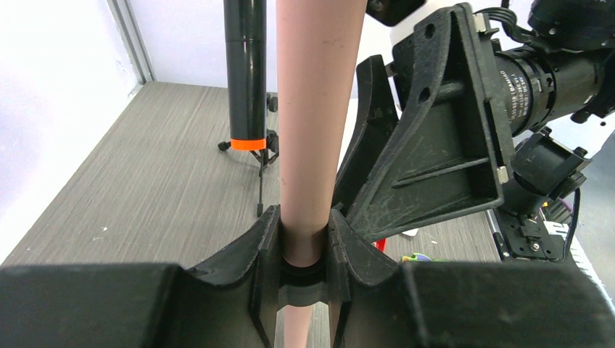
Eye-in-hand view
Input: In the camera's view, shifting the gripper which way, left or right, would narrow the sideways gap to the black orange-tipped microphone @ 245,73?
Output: left
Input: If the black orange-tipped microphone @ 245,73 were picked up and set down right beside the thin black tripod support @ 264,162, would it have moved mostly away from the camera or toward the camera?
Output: away from the camera
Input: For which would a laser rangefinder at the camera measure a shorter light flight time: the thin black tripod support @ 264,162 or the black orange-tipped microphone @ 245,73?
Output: the black orange-tipped microphone
